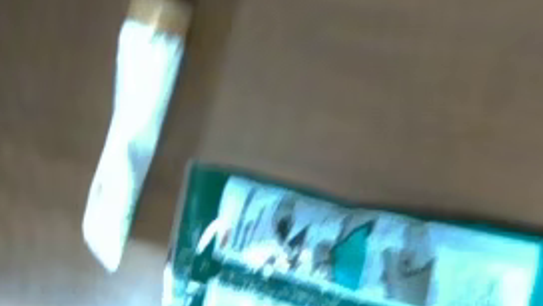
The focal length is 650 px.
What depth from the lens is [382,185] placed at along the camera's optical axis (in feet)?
1.46

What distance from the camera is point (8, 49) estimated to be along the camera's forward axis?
66.4cm

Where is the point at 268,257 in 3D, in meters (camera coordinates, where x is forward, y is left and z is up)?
(0.469, 0.001, -0.075)

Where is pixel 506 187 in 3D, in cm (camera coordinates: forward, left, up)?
(40.1, -15.1, -2.2)

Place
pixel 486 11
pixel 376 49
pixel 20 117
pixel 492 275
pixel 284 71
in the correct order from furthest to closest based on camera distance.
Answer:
pixel 20 117, pixel 284 71, pixel 376 49, pixel 486 11, pixel 492 275

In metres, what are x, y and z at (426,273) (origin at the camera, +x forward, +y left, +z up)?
(0.402, -0.099, -0.076)

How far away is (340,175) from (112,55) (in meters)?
0.25

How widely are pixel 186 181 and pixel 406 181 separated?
0.19 metres

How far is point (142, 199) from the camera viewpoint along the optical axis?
0.56 meters

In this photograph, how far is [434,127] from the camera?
430 millimetres

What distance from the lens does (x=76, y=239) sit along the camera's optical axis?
0.60 meters

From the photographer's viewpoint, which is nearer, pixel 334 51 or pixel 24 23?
pixel 334 51

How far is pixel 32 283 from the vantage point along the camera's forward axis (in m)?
0.62

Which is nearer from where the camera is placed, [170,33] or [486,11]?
[486,11]

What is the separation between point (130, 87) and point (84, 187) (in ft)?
0.41

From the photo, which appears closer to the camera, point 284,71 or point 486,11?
point 486,11

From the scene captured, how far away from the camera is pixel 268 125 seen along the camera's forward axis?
0.50 m

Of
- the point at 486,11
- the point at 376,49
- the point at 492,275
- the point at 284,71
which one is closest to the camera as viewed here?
the point at 492,275

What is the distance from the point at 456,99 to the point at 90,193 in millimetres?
312

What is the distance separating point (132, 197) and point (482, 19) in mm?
299

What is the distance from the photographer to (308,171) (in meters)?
0.48

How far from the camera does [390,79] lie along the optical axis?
45.1cm

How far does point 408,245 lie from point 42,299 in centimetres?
36.6
